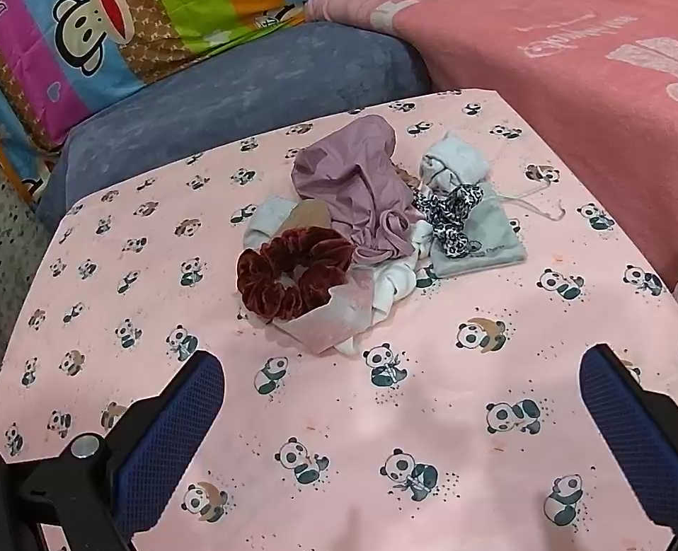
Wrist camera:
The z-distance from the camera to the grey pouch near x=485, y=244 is 13.6 inches.
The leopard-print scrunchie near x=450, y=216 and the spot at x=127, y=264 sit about 13.7 inches from each other.
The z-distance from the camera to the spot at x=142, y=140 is 26.1 inches.
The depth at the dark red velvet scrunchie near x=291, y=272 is 12.6 inches.
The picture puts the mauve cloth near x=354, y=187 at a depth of 13.6 inches.
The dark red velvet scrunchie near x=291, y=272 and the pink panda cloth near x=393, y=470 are 6.1 inches apart.
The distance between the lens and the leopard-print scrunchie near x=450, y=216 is 13.3 inches.
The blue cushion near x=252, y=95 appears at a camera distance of 28.0 inches.
